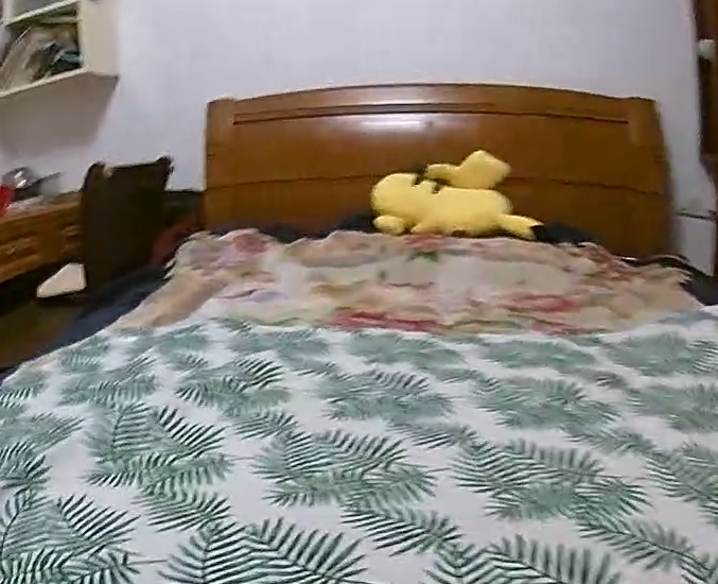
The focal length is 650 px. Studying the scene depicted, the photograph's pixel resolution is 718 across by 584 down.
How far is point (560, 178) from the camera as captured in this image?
1.99 meters

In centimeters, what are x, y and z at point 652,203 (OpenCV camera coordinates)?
(93.7, -33.0, 196.4)

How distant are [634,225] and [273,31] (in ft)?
4.21

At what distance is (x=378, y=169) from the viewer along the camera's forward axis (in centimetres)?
202.4

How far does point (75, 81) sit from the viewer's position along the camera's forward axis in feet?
6.82

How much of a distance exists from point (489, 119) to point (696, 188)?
2.377 feet

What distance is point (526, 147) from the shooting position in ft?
6.54

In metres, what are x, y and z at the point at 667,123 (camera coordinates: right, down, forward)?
(1.018, -0.610, 1.977)

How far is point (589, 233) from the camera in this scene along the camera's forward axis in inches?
77.68

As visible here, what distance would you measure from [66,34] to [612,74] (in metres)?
1.75

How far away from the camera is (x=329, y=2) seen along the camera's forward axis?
201.7 cm

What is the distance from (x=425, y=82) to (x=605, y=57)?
0.60 meters

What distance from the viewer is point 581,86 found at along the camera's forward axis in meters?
1.99

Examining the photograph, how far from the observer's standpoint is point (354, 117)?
2032mm

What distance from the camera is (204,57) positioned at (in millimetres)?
2067

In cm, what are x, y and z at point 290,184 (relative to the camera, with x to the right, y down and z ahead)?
(-20.7, -34.3, 205.0)
